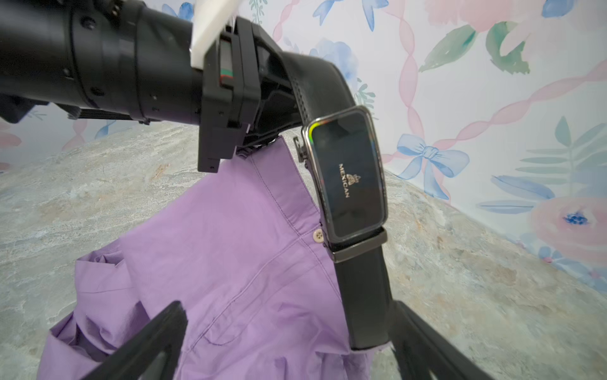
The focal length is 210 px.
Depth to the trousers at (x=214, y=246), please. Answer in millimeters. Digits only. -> 236
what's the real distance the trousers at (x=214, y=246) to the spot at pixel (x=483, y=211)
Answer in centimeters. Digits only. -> 57.3
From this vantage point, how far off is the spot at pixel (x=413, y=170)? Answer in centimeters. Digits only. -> 53.4
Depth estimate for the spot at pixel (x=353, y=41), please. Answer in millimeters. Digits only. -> 482
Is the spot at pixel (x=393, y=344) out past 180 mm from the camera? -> no
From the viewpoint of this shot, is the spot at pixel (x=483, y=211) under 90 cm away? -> yes
